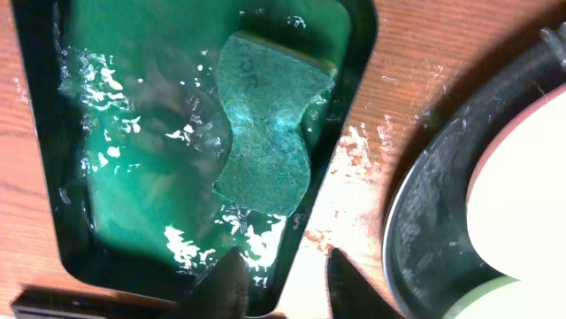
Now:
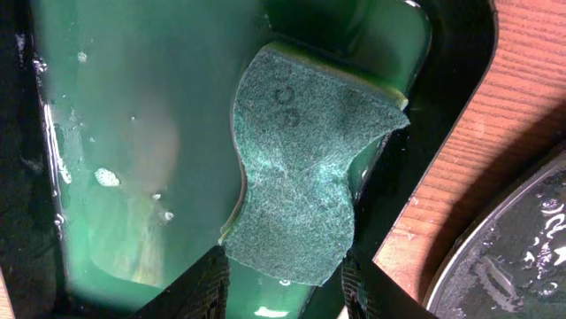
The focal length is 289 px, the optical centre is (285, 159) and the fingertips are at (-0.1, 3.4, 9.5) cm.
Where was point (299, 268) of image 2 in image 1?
[270, 202]
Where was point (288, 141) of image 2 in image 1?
[252, 98]
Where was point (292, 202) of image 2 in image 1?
[259, 145]
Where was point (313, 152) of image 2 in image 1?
[270, 107]
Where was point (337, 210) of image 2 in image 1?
[295, 153]
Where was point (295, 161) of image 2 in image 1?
[258, 113]
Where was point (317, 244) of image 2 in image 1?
[283, 181]
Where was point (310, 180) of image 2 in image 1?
[271, 129]
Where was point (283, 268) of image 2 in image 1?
[258, 201]
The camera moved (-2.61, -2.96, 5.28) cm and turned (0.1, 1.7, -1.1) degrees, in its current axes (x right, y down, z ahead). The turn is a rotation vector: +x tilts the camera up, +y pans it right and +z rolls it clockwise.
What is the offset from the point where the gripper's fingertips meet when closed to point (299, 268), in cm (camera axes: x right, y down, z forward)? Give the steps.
In image 1: (270, 202)
Lens distortion: small
Without the rotation = (270, 202) rotated by (-0.1, -1.7, 1.1) degrees = (261, 202)
Parallax in y = 202 − 268 = -66 px
Pixels from centre = 202 − 159 = 43 px
Depth = (focal length × move down − pixels from centre × move ahead) ÷ parallax = (289 × (-2.96) − 43 × 5.28) ÷ (-66) = (-855.44 − 227.04) ÷ (-66) = -1082.48 ÷ (-66) = 16.4 cm
Right of the camera = (x − centre x) × depth ÷ focal length = (299 − 285) × 16.4 ÷ 289 = 0.8 cm
Down from the camera = (y − centre y) × depth ÷ focal length = (268 − 159) × 16.4 ÷ 289 = 6.2 cm
From the fingertips = (right, down, depth) − fingertips = (0.8, 6.2, 16.4) − (-0.1, 3.4, 9.5) = (0.9, 2.8, 6.9) cm
Between the fingers? no
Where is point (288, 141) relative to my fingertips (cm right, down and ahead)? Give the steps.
In image 1: (252, 98)
Lens distortion: small
Without the rotation = (252, 98) rotated by (-0.1, -1.7, 1.1) degrees = (244, 98)
Parallax in x = 244 − 288 = -44 px
Pixels from centre = 244 − 285 = -41 px
Depth = (focal length × move right − pixels from centre × move ahead) ÷ parallax = (289 × (-2.61) − (-41) × 5.28) ÷ (-44) = (-754.29 − (-216.48)) ÷ (-44) = -537.81 ÷ (-44) = 12.2 cm
Right of the camera = (x − centre x) × depth ÷ focal length = (288 − 285) × 12.2 ÷ 289 = 0.1 cm
Down from the camera = (y − centre y) × depth ÷ focal length = (141 − 159) × 12.2 ÷ 289 = -0.8 cm
From the fingertips = (right, down, depth) − fingertips = (0.1, -0.8, 12.2) − (-0.1, 3.4, 9.5) = (0.2, -4.2, 2.7) cm
Between the fingers? no
